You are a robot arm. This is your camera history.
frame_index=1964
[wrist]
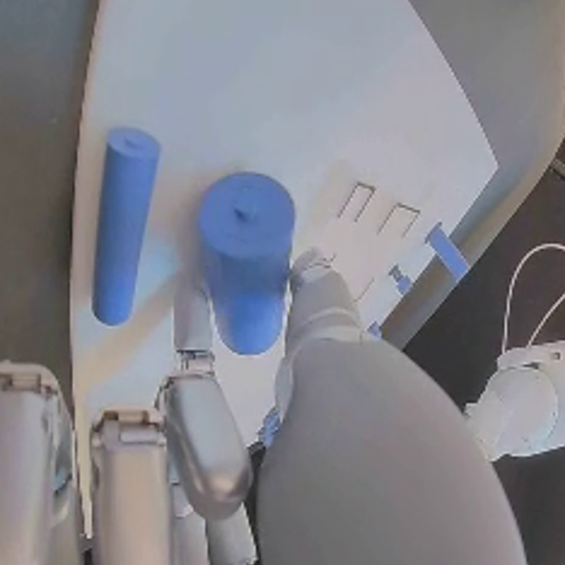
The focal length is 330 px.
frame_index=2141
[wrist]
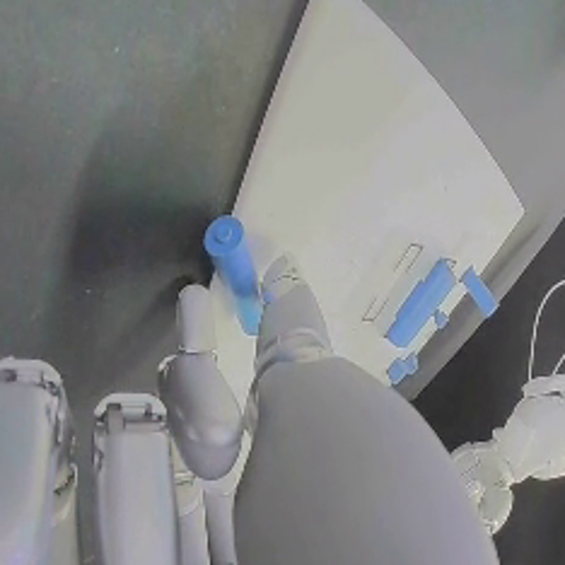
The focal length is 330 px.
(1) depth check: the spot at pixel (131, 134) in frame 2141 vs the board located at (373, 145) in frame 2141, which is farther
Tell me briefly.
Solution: Farther: the board located at (373, 145) in frame 2141
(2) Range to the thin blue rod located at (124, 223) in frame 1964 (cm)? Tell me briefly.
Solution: Roughly 8.2 centimeters.
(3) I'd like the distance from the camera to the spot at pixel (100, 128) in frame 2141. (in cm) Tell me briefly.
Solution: Roughly 7.8 centimeters.
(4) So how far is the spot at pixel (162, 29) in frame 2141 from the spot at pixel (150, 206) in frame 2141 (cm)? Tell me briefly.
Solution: roughly 4.5 centimeters
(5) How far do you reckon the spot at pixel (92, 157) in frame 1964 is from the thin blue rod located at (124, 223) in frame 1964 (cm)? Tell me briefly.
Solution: About 1.7 centimeters.
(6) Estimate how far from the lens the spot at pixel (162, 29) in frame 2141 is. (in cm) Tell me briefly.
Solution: 7.4 centimeters or so.
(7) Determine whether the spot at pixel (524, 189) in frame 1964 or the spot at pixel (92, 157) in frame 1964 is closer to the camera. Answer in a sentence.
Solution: The spot at pixel (92, 157) in frame 1964 is in front.
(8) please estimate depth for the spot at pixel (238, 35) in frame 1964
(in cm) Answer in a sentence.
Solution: That's 8.6 centimeters.
